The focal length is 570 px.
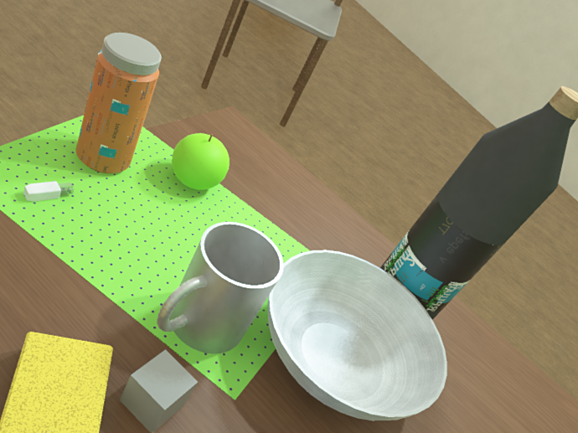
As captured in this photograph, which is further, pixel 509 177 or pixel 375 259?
pixel 375 259

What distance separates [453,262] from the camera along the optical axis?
61.0 centimetres

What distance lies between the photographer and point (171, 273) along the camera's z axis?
591 millimetres

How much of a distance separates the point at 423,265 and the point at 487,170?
129mm

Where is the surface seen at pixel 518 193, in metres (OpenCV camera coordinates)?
(0.219, -0.022, 0.549)

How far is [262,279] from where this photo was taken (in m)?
0.55

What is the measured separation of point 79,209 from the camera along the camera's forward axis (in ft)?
1.97

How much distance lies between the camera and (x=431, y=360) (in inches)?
23.45

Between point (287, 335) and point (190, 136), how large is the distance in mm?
263

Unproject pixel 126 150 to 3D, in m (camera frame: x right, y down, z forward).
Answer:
(-0.182, -0.074, 0.643)

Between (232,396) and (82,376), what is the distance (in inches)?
5.40

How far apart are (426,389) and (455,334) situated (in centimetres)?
16.6

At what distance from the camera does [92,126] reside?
0.62m

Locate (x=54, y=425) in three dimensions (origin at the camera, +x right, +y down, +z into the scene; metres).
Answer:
(-0.169, 0.151, 0.408)

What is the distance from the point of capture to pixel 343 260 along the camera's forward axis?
0.64 meters

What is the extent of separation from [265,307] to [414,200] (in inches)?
80.25

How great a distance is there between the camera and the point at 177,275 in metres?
0.59

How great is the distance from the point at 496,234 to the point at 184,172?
13.81 inches

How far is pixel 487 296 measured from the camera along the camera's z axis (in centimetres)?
225.2
